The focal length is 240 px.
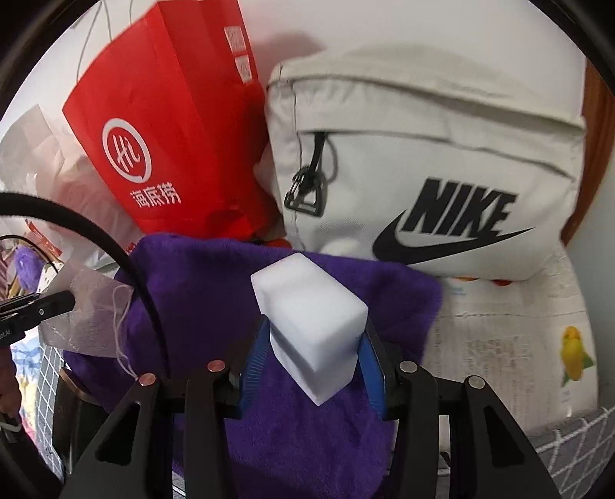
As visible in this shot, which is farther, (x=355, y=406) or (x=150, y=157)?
(x=150, y=157)

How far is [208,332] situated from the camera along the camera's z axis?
0.20 meters

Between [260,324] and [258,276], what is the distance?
0.073 feet

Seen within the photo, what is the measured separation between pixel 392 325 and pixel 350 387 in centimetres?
5.5

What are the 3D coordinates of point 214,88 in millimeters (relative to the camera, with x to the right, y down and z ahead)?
(-81, -142, 143)

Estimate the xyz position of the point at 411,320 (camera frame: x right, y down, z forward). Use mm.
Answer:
(66, 39, 144)

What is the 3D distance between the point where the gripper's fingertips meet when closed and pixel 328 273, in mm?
70

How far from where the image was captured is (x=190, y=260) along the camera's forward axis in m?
0.25

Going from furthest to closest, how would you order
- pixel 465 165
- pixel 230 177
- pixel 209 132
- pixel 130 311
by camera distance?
1. pixel 130 311
2. pixel 230 177
3. pixel 209 132
4. pixel 465 165

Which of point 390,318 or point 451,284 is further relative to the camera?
point 451,284

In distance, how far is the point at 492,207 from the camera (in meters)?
0.13

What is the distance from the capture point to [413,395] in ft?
0.20

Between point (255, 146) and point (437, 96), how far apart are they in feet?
0.57

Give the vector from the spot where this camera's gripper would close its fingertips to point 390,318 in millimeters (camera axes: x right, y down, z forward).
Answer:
(53, 3, 25)

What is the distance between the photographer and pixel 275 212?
0.26 m

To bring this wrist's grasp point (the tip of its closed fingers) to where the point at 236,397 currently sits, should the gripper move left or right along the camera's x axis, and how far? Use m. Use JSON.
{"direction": "left", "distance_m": 0.026}

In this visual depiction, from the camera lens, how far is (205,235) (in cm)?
25.1

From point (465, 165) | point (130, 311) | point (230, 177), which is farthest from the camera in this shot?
point (130, 311)

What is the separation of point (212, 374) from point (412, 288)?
14.2 centimetres

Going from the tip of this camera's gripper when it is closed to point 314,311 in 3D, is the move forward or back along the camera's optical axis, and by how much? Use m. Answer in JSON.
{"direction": "back", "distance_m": 0.039}

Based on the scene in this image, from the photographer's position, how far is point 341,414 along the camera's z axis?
0.14 metres

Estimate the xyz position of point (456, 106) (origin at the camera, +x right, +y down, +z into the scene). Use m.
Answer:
(0.102, -0.110, 0.118)

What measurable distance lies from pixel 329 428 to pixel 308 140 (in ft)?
0.69

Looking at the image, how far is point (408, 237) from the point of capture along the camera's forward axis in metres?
0.16

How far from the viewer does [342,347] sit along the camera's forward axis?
9.5 centimetres

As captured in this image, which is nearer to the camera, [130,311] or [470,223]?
[470,223]

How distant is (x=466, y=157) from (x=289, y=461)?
249 millimetres
